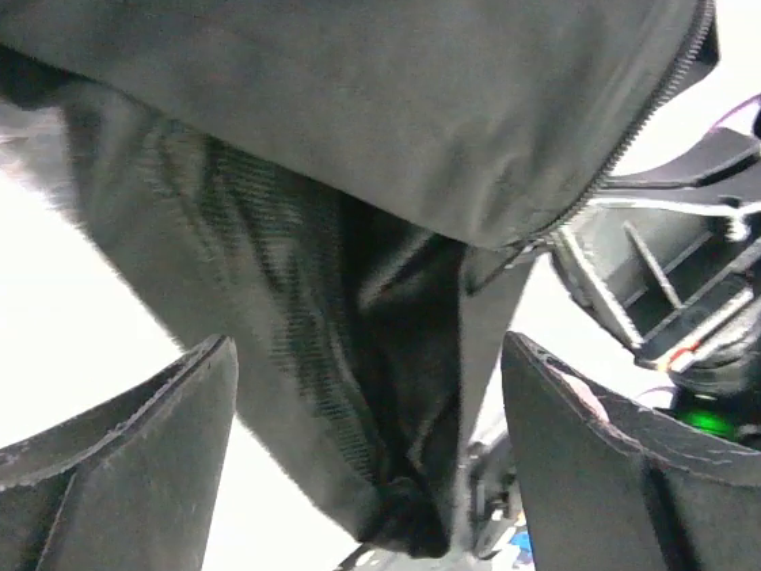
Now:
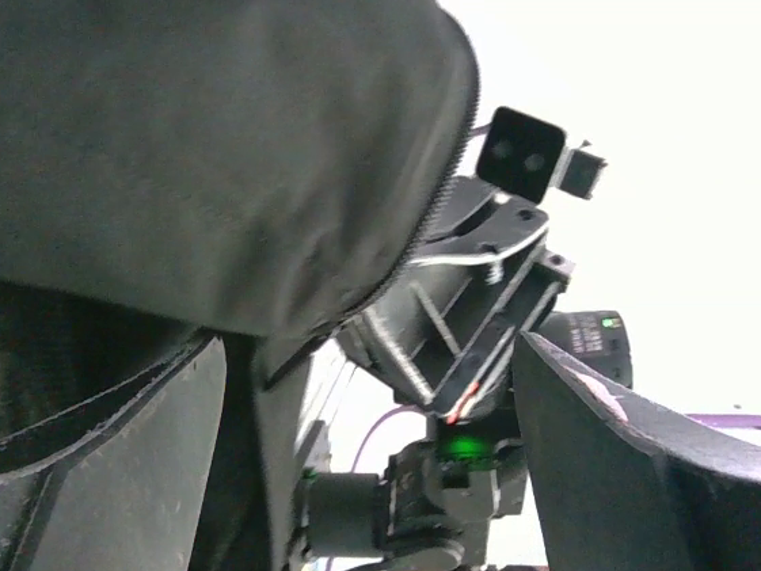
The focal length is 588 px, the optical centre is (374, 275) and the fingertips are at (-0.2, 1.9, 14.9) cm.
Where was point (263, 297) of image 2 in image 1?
[459, 206]
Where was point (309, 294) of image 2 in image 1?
[500, 209]
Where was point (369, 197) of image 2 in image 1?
[560, 128]
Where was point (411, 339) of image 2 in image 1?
[625, 282]
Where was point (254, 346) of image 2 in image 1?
[463, 254]
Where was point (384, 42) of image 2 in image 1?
out of view
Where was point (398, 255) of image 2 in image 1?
[586, 184]
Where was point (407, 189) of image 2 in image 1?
[599, 123]
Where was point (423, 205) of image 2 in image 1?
[616, 140]
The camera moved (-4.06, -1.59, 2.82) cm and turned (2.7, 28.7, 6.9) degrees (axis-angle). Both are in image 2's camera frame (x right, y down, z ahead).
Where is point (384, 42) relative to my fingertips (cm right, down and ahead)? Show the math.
Match in image 1: out of view, so can't triangulate
Depth ≈ 13.4 cm
Right of the camera = (x - centre x) · depth / focal length = (384 - 374) · 13.4 / 588 = 0.2 cm
Down from the camera = (y - centre y) · depth / focal length = (42 - 275) · 13.4 / 588 = -5.3 cm
From the fingertips = (right, down, depth) - fingertips = (0.2, -5.3, 13.4) - (-0.2, 1.9, 14.9) = (0.4, -7.2, -1.5) cm
Would the fingertips close on that exact spot? no
